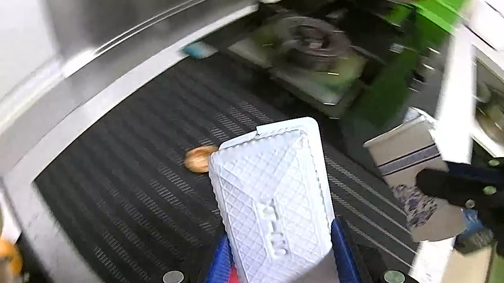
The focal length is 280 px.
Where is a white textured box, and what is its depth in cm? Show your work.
Pixel: (276, 208)
Edges: (224, 223), (332, 204)
Span in pixels = sqrt((332 - 224)^2 + (223 - 204)^2) = 110 px
True span ≈ 4.2 cm
Depth = focal length * true span / span in pixels = 280 * 4.2 / 110 = 10.7 cm
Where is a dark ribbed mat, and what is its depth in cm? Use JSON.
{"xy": [137, 176], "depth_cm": 28.2}
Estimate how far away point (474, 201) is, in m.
0.123
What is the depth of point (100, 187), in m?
0.263
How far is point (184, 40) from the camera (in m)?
0.423
